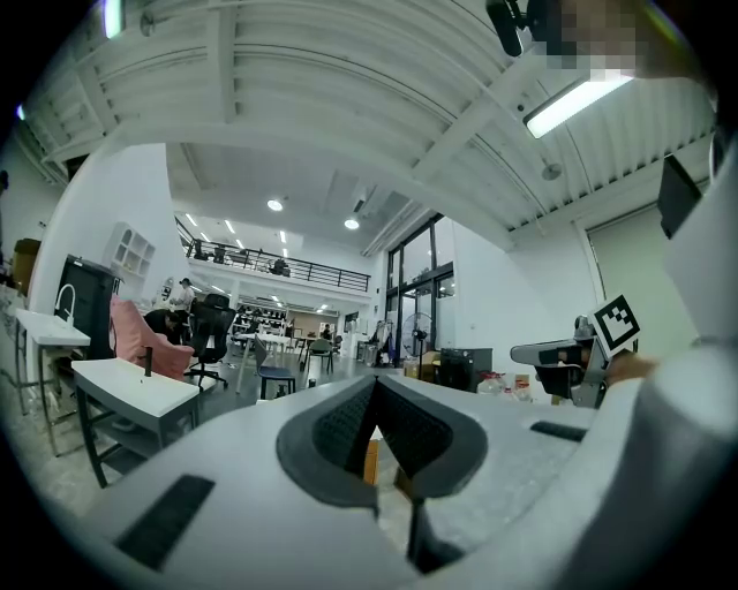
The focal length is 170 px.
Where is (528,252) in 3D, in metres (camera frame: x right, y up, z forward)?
(2.290, 0.562, 2.002)

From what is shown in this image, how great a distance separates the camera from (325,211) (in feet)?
20.366

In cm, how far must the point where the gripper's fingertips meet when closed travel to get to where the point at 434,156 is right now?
180.6

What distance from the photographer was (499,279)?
2431 millimetres

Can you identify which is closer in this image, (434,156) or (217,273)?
(434,156)

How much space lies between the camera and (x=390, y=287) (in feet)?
21.492

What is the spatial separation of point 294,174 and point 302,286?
3.887 m

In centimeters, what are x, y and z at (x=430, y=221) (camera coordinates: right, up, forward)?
(173.2, 205.8, 479.3)

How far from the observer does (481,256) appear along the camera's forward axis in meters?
2.804

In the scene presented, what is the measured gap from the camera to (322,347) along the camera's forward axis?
3.554 m

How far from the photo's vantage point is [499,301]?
238.3cm

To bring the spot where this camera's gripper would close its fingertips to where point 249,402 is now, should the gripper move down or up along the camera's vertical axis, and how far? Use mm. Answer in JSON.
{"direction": "down", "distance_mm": 1187}

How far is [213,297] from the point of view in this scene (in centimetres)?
161.8

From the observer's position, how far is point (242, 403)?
56.03 inches

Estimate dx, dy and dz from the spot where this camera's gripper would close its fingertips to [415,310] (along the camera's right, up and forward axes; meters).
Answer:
(1.272, -0.515, 4.876)

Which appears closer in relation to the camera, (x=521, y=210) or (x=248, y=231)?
(x=521, y=210)

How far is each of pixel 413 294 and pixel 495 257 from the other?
289.2 cm

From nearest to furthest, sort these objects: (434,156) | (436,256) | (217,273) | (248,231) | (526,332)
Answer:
(434,156)
(526,332)
(436,256)
(217,273)
(248,231)

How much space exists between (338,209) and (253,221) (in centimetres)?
383.0

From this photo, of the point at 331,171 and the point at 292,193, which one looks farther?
the point at 292,193

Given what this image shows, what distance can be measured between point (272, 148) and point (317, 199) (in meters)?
5.213

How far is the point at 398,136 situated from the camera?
121.5 centimetres

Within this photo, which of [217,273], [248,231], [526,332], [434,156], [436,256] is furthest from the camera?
[248,231]

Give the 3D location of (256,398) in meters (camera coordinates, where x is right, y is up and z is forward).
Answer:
(-1.385, -1.287, 1.663)

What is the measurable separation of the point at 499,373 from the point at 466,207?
209.3cm

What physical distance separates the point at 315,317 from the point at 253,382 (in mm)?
5707

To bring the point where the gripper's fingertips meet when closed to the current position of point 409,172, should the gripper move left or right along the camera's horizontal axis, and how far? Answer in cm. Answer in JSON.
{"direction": "right", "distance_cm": 35.8}
